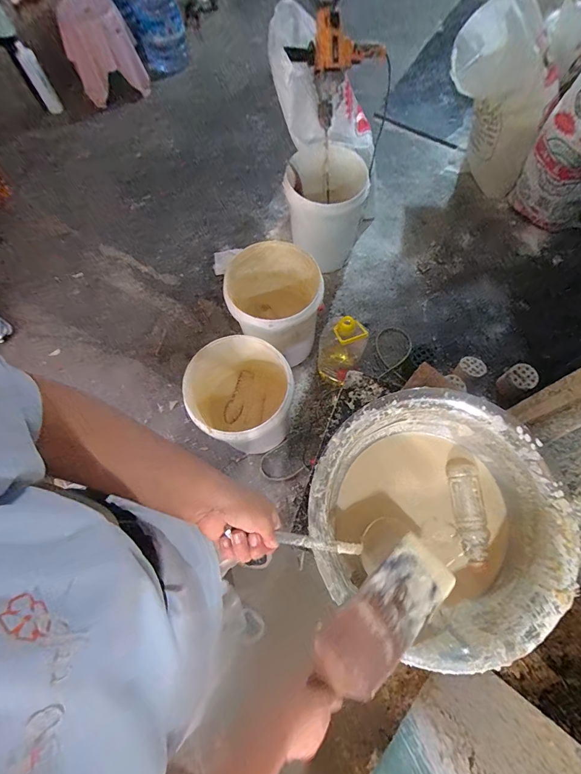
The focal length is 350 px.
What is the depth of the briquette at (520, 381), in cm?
130.1
